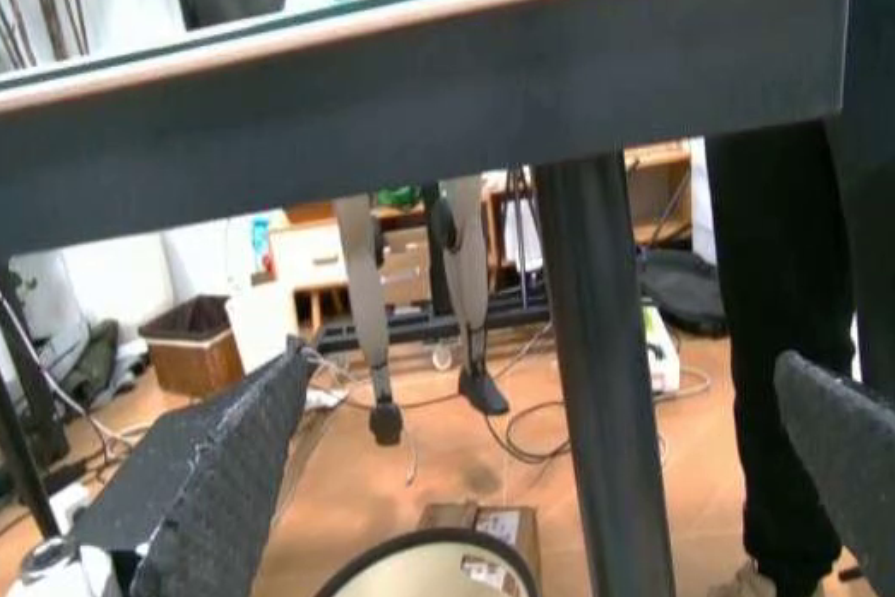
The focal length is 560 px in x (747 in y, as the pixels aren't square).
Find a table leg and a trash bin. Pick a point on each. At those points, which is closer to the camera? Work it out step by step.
Table leg: pixel (580, 192), depth ≈ 22.7 cm
Trash bin: pixel (192, 346), depth ≈ 206.4 cm
Comparison: 22.7 < 206.4
Closer to the camera: table leg
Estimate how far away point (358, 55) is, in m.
0.178
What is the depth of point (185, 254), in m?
2.756
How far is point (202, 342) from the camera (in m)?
2.047
